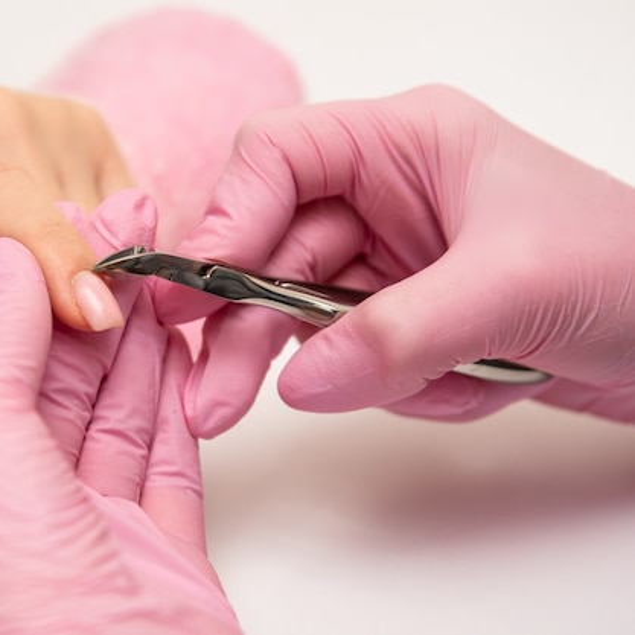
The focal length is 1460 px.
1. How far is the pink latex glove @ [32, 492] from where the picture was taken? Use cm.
28.6 centimeters.
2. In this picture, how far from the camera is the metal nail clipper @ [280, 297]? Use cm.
It's about 33.7 centimeters away.
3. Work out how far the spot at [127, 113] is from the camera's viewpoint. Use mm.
Approximately 456 millimeters.
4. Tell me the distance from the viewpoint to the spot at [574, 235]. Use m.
Its depth is about 0.348 meters.
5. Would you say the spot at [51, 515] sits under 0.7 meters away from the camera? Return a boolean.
true
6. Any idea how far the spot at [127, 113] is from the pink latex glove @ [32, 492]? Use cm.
~19.7 centimeters
